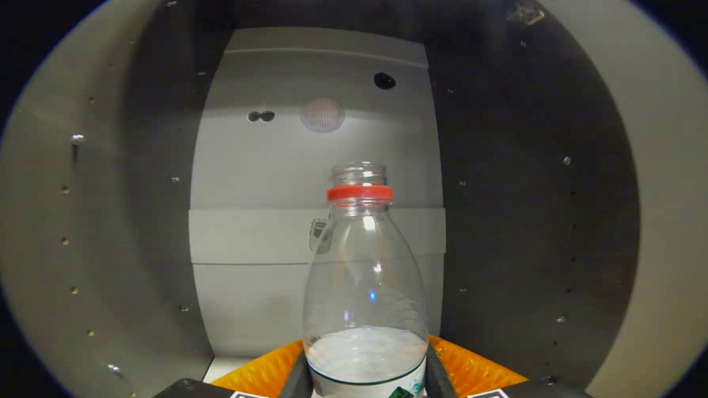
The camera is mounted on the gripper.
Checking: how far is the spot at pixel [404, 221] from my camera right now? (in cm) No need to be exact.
34 centimetres
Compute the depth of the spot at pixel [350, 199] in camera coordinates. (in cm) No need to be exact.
11 centimetres
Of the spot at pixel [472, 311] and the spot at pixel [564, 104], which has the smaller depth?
the spot at pixel [564, 104]
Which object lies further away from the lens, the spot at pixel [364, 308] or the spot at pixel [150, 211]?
the spot at pixel [150, 211]
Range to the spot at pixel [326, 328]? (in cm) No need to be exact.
9 centimetres
